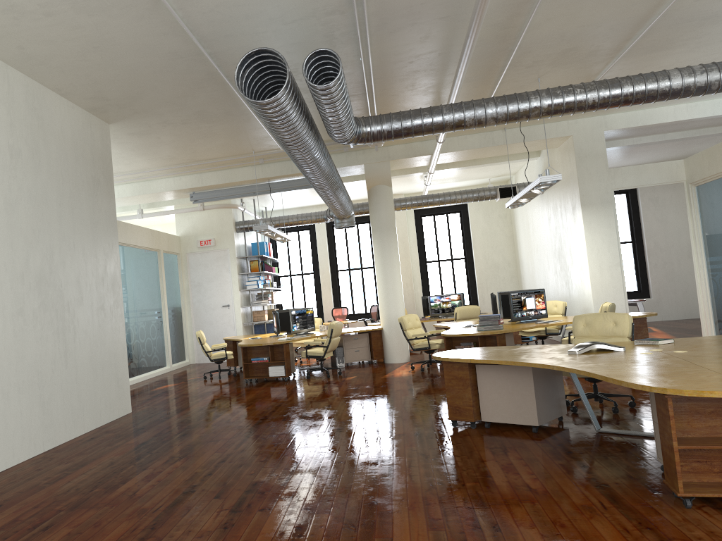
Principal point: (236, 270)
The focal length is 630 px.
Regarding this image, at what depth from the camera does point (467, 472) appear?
490 centimetres

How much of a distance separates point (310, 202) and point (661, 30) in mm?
11835

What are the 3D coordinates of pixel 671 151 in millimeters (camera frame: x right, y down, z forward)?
(11241, -3067, 16140)

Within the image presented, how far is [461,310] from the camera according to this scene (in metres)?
13.7

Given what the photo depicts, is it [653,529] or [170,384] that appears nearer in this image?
[653,529]

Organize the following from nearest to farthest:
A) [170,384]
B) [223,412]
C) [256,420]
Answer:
[256,420] < [223,412] < [170,384]

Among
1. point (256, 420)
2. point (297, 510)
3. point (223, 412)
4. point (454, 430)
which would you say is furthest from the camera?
point (223, 412)

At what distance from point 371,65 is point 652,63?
4463mm

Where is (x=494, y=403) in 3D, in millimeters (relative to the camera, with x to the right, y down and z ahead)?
(2584, 1328, 6249)

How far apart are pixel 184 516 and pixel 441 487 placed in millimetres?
1889

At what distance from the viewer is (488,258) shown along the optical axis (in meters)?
18.7

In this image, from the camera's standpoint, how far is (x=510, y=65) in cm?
864

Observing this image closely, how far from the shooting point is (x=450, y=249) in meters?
19.3

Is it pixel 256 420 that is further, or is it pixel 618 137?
pixel 618 137

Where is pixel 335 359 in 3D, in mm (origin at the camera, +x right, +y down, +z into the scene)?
(2076, 1854, 12994)

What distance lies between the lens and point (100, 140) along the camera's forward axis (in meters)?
9.35

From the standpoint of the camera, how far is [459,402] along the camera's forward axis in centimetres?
643

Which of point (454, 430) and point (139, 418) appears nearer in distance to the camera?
point (454, 430)

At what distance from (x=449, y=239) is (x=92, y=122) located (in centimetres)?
1342

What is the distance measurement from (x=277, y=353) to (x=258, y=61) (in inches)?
264

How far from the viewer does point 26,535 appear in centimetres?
433

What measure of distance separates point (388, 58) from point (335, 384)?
5.28m

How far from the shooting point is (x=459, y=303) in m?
15.2
